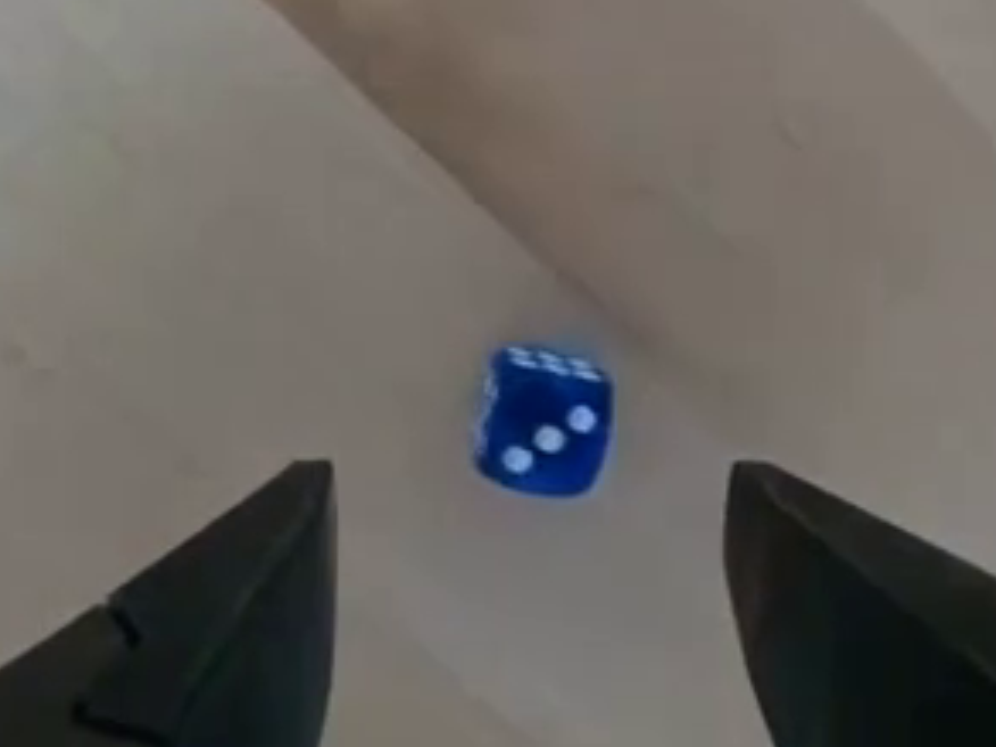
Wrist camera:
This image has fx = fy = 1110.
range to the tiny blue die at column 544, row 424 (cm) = 13
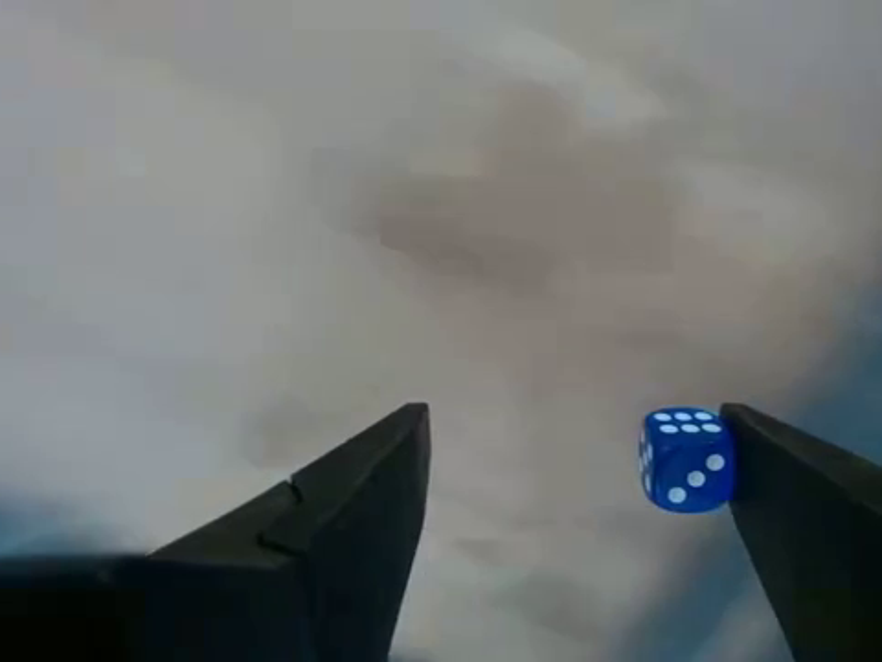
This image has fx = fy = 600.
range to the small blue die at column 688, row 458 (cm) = 10
